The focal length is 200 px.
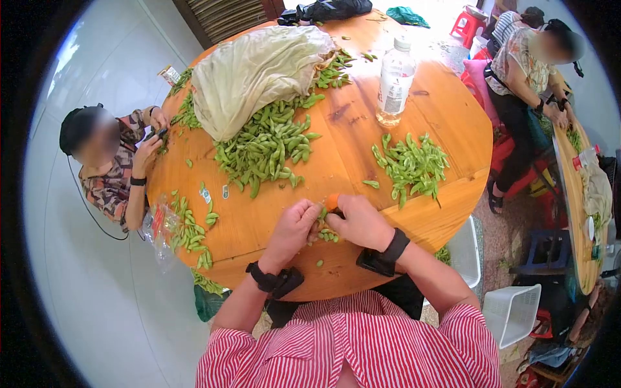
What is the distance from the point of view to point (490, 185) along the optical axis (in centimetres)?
100.9

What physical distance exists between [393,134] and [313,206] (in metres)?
0.24

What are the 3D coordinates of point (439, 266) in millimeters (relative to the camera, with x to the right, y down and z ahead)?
(179, 114, 264)

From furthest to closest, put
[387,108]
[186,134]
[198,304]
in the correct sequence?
[198,304] > [186,134] > [387,108]

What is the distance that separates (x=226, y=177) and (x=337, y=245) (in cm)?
29.9

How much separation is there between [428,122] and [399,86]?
0.17 m

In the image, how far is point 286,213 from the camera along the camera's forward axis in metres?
0.32

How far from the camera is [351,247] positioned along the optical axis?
370 millimetres

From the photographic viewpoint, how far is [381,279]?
346 millimetres

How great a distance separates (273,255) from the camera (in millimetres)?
289

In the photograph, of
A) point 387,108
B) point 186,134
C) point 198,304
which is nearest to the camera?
point 387,108

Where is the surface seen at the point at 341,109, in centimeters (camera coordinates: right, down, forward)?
(3.8, -20.5, 45.0)

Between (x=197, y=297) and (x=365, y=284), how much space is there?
112.0cm

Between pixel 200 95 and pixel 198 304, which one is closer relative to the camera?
pixel 200 95

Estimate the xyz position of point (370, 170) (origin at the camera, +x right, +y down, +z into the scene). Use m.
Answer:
(0.091, -0.049, 0.401)

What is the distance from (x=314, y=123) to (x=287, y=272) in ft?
1.09

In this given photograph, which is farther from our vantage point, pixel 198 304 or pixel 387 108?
pixel 198 304

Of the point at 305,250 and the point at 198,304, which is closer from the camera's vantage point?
the point at 305,250

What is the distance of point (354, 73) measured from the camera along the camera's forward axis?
485 millimetres

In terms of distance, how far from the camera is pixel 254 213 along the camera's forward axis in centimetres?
40.0

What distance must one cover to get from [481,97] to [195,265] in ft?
4.88

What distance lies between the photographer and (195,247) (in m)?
0.39

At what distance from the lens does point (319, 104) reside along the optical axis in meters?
0.47
